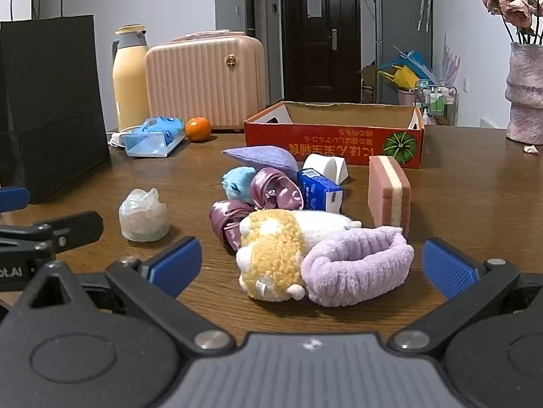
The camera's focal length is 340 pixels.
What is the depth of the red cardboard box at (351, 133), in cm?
62.1
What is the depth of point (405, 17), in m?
3.006
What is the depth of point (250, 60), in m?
0.785
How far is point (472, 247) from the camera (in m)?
0.350
